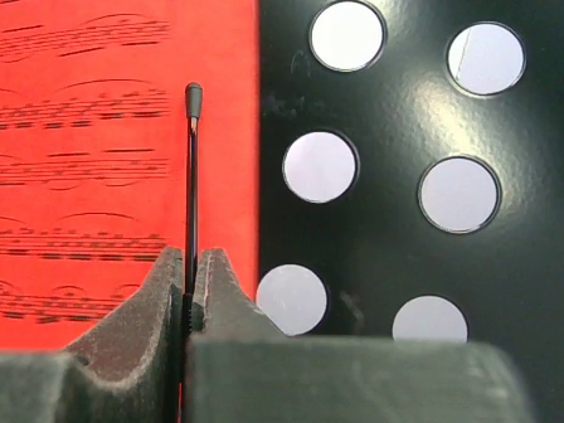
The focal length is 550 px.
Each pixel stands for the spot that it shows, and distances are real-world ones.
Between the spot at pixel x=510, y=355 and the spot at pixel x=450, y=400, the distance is 152 millimetres.
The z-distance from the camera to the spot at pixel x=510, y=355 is 171 millimetres.
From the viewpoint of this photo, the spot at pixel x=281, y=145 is 178 millimetres away.
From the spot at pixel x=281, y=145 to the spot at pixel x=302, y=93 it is 18 millimetres.
